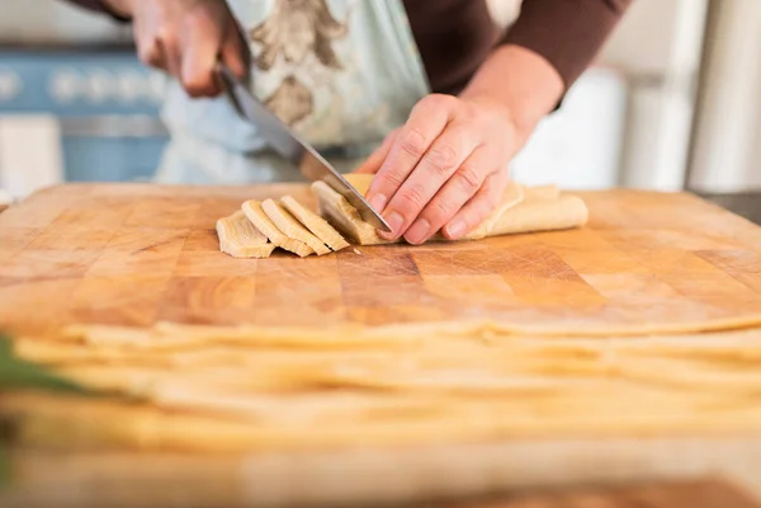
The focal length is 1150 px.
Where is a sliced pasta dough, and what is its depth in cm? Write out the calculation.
Position in the image: (274, 230)
Edges: (242, 205), (306, 255)
Apparent size = sqrt((306 - 242)^2 + (255 - 205)^2) = 81 px
Physical size: about 6.6 cm
Distance from the camera = focal length * physical size / apparent size = 1150 * 6.6 / 81 = 93.7 cm
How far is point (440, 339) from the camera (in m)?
0.77
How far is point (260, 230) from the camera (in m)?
0.94
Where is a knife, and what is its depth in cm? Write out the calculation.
Position in the image: (293, 146)
Edges: (217, 73), (390, 230)
Apparent size = sqrt((390 - 217)^2 + (230 - 73)^2) = 234 px
Physical size: about 21.5 cm
Distance from the camera = focal length * physical size / apparent size = 1150 * 21.5 / 234 = 105.7 cm
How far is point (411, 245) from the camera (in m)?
0.96
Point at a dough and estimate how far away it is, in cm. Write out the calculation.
Position in the image: (495, 225)
Edges: (320, 212), (586, 212)
Apparent size = 586 - 320 = 266 px
Physical size: about 23.1 cm
Distance from the camera = focal length * physical size / apparent size = 1150 * 23.1 / 266 = 99.9 cm
